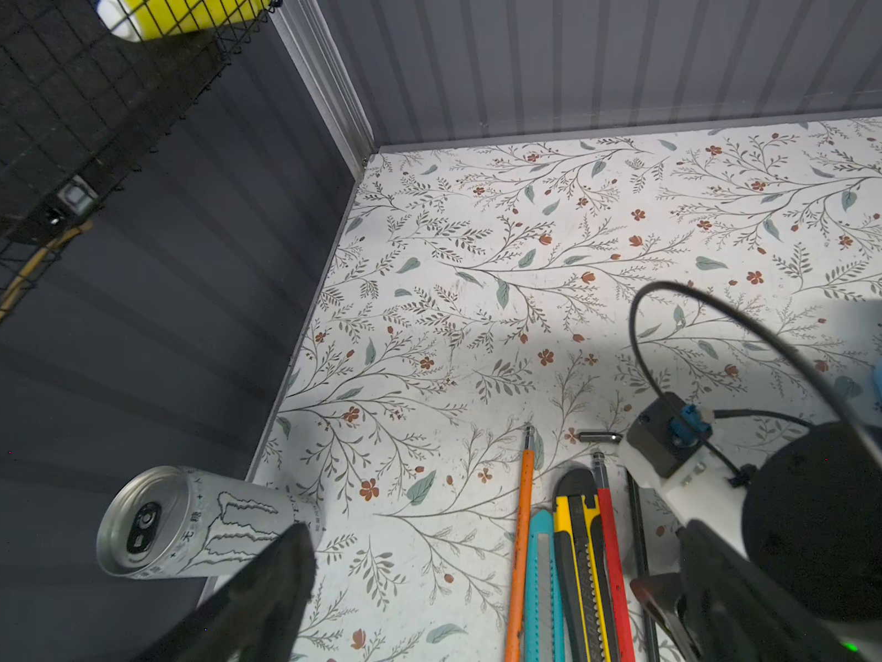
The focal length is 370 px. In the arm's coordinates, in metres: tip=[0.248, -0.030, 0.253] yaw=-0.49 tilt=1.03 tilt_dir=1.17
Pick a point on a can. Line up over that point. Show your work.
Can: at (187, 522)
Going straight down, the gripper lands at: (536, 569)
Error right in the picture ≈ -0.189 m
Error up in the picture ≈ 0.021 m
Picture right, in the arm's axes = (cos(yaw), sin(yaw)) = (cos(-0.49), sin(-0.49)) = (0.882, -0.471)
Picture up, in the arm's axes = (-sin(yaw), cos(yaw)) = (0.471, 0.882)
Move = error right * picture right + error up * picture up = -0.189 * (0.882, -0.471) + 0.021 * (0.471, 0.882) = (-0.157, 0.108) m
New position = tip + move = (0.248, -0.030) + (-0.157, 0.108) = (0.091, 0.078) m
Distance to move = sqrt((-0.157)^2 + 0.108^2) = 0.191 m
Lined up already (within 0.02 m)? 0.191 >= 0.02, so no
